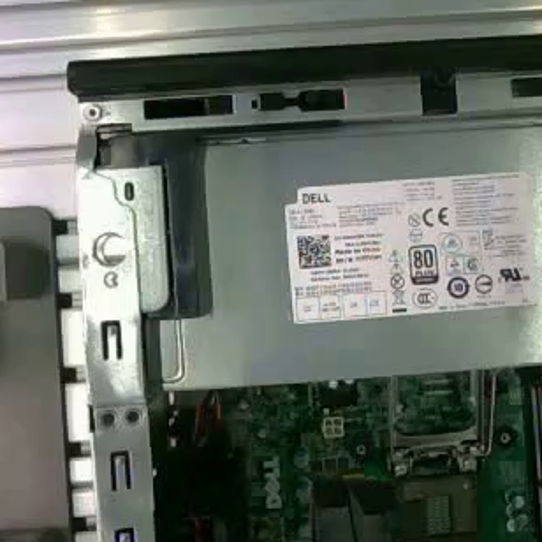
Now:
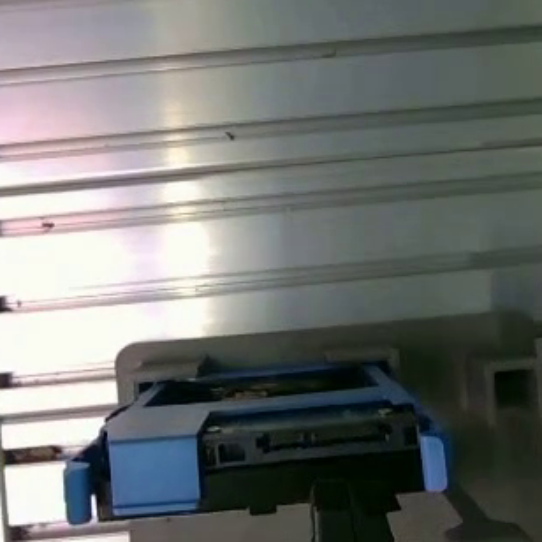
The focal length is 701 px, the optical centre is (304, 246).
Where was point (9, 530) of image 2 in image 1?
out of view
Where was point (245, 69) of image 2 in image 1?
out of view
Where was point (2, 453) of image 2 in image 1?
out of view
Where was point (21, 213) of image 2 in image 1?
out of view
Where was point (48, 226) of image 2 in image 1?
out of view
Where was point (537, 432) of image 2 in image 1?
[50, 326]
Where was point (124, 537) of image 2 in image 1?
out of view
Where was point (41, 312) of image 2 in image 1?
out of view
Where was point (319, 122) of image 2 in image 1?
out of view
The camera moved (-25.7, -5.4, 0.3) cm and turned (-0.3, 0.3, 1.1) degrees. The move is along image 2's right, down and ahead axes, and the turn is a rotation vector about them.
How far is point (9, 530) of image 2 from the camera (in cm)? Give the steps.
Match in image 1: out of view, so can't triangulate
Depth: about 36.2 cm
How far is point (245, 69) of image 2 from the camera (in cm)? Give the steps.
Match in image 1: out of view, so can't triangulate
Depth: about 37.2 cm
